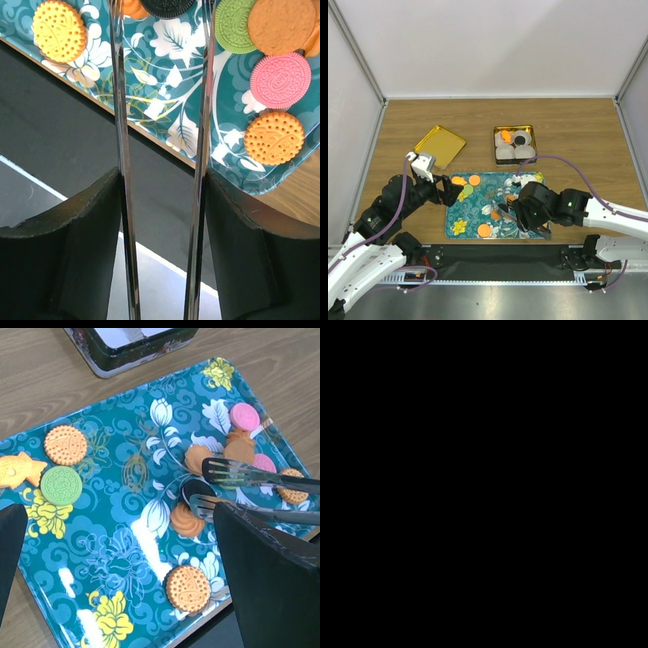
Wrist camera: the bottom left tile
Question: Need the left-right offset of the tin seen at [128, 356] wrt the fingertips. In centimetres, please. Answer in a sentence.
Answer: Measured sideways from the fingers, the position of the tin seen at [128, 356] is 1.0 cm right.

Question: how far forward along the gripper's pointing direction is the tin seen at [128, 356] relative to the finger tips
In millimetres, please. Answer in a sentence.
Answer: Moving straight along its axis, the tool tip reaches the level of the tin seen at [128, 356] after 280 mm.

